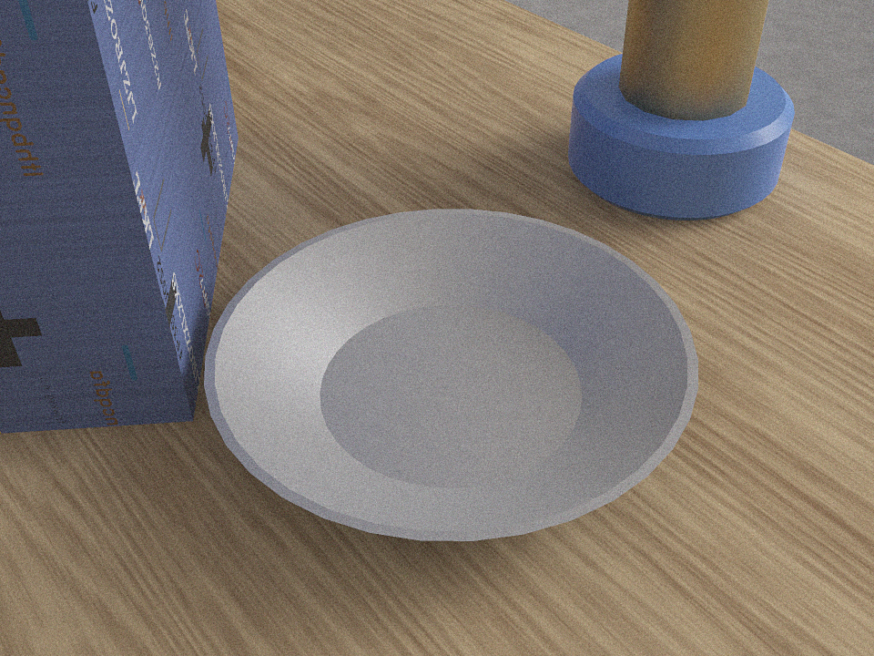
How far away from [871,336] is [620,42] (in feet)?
7.956

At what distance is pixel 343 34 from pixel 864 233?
10.99 inches

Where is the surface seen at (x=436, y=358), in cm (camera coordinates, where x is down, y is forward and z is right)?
(1.0, 30.8, 0.0)

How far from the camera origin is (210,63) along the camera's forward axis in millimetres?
363

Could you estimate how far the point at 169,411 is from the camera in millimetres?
289

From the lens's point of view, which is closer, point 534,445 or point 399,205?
point 534,445

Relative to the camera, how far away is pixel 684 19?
33.7 cm

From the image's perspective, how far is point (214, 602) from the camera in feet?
0.804

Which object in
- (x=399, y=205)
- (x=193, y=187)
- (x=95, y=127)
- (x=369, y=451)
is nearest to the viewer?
(x=95, y=127)

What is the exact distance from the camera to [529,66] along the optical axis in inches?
18.71

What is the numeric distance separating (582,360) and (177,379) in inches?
4.83

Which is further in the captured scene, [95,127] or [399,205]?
[399,205]

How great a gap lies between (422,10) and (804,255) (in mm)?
269

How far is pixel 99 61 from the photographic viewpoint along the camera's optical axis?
218mm

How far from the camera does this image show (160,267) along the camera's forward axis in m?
0.263

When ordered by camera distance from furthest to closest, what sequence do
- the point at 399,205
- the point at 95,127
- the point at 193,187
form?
1. the point at 399,205
2. the point at 193,187
3. the point at 95,127

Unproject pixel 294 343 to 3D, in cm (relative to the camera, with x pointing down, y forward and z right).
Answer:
(0.5, 30.5, -4.5)

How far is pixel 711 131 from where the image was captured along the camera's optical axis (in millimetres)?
353

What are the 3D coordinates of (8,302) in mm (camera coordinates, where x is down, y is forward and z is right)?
(-7, 259, -114)

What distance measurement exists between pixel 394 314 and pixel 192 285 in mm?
66

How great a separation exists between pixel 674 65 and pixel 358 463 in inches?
7.31

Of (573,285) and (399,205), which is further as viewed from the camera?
(399,205)

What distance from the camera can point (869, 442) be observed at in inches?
11.16
